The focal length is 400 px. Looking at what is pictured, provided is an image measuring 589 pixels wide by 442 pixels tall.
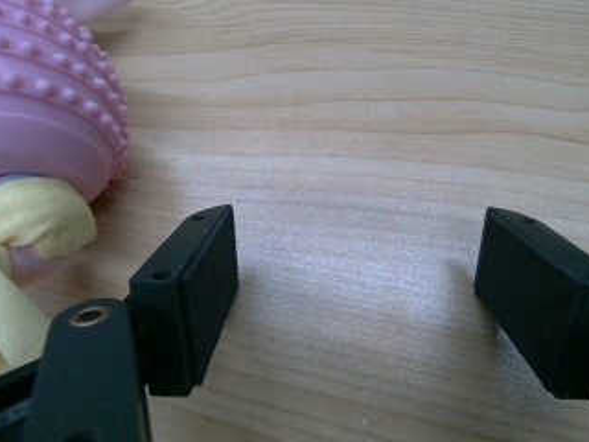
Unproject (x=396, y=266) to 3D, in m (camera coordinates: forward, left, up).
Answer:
(0.105, -0.027, -0.012)

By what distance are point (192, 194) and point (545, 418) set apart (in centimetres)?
10.7

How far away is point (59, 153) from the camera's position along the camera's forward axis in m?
0.089

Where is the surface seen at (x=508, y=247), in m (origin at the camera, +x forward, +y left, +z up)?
(0.077, -0.043, -0.005)

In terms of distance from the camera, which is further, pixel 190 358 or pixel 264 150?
pixel 264 150

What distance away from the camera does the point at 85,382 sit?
5.0 centimetres

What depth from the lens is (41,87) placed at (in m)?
0.083

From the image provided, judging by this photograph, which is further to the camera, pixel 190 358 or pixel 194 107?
pixel 194 107

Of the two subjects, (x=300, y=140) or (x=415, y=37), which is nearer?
(x=300, y=140)

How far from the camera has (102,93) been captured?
9.7 cm

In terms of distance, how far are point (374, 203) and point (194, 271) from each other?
6.3 cm

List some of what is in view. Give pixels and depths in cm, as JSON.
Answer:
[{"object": "ball toy", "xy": [19, 111], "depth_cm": 8.1}]

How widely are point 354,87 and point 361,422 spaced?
0.341 ft

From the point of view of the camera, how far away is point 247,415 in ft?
0.299

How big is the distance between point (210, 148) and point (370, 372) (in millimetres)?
81

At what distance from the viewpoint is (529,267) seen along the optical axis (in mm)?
70

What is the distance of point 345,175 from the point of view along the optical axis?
0.392ft

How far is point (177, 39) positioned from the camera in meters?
0.155
